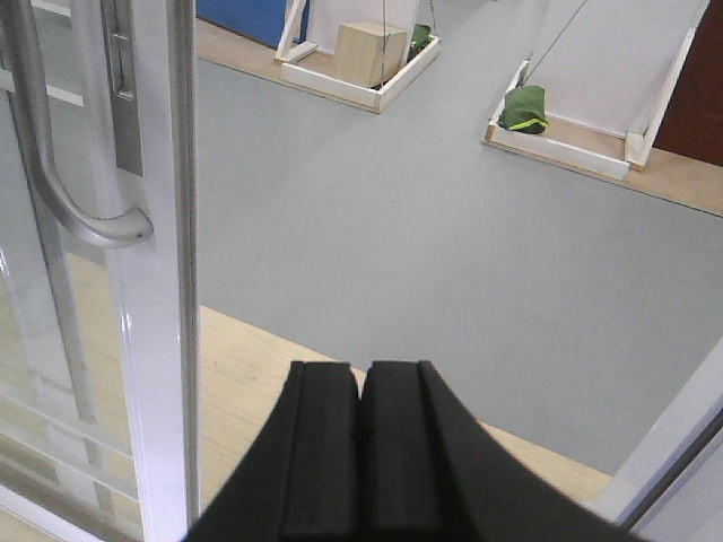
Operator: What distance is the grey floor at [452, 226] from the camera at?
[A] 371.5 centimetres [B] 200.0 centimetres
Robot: [B]
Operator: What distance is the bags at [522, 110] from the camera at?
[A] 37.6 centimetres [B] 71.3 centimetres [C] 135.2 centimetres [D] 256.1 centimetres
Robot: [D]
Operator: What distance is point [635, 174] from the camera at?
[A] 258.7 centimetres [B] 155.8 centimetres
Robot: [A]
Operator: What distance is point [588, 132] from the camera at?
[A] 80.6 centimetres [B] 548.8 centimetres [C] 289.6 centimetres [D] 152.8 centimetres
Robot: [C]
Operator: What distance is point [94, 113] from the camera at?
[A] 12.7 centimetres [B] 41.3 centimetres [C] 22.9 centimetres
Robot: [B]
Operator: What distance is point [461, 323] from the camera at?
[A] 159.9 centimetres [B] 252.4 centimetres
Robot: [A]
